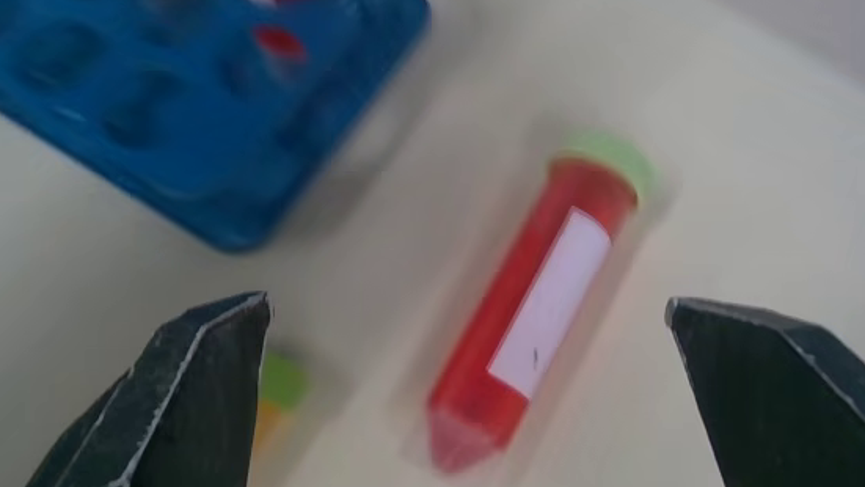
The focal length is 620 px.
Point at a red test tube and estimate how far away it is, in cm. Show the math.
Position in the image: (600, 176)
Edges: (440, 468), (619, 140)
Span in pixels = √((619 - 440)² + (468 - 140)²) = 374 px
Actual span ≈ 13.1 cm
Depth = focal length · actual span / span in pixels = 620 · 13.1 / 374 = 21.7 cm
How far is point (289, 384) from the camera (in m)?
0.184
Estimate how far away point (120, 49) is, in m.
0.200
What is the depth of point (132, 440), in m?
0.061
